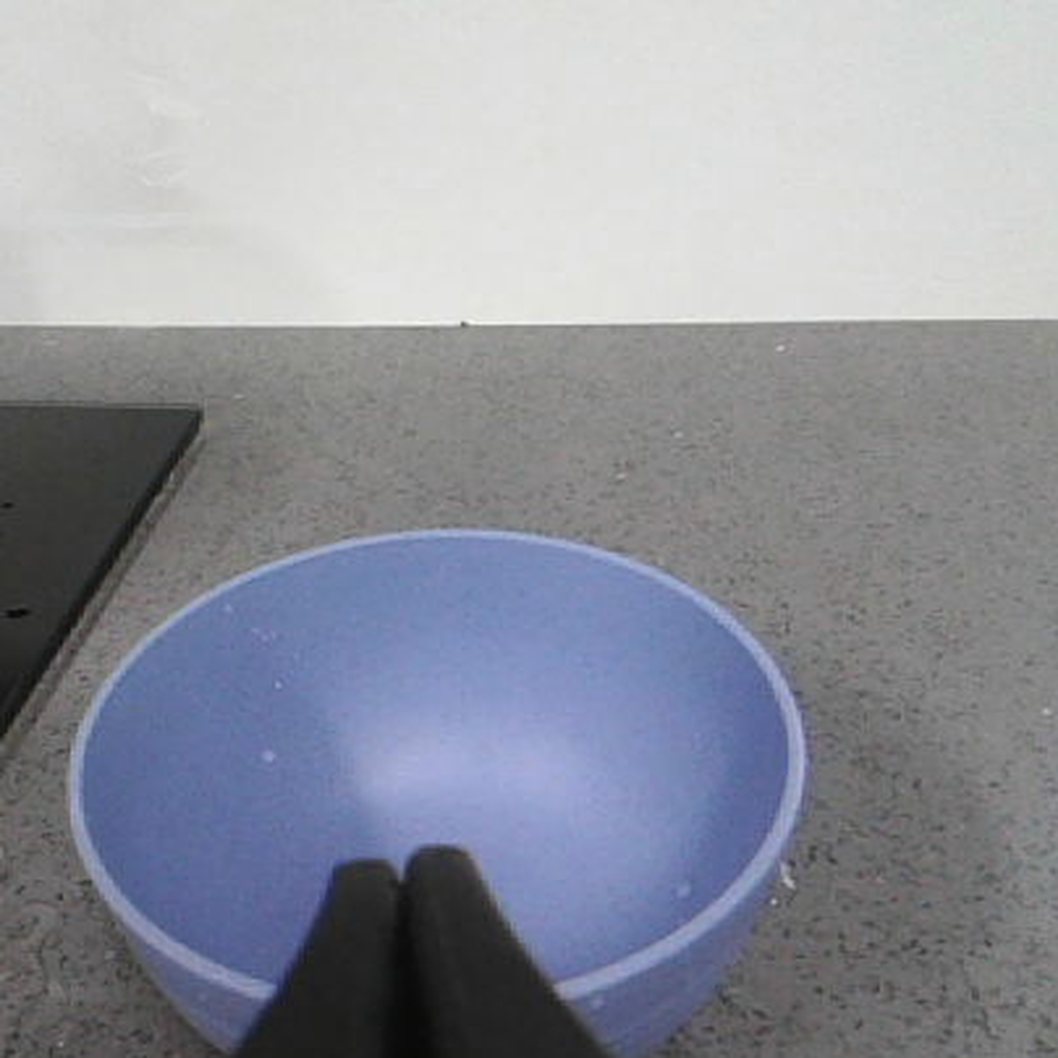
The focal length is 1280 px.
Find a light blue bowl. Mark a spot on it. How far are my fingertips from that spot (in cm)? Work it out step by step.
Where the fingertips would meet: at (415, 949), depth ≈ 11.7 cm
Light blue bowl: at (522, 700), depth ≈ 33.5 cm
Ahead = object depth - fingertip depth = 33.5 - 11.7 = 21.8 cm
Right of the fingertips ≈ 2.9 cm
Down from the fingertips ≈ -0.6 cm
Distance = √(ahead² + right² + down²) = √(21.8² + 2.9² + (-0.6)²) = 22.0 cm
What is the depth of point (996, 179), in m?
0.564
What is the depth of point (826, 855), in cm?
32.5
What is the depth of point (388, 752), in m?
0.339
